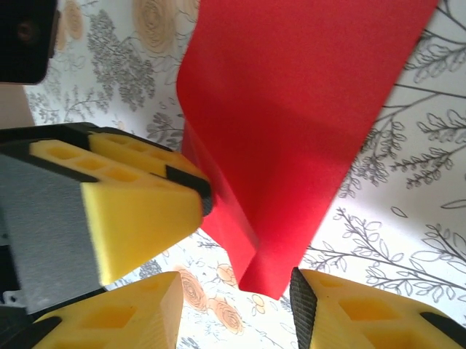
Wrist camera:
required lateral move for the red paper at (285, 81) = right
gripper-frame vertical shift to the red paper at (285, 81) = up: 5.7 cm
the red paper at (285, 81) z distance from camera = 11.6 cm
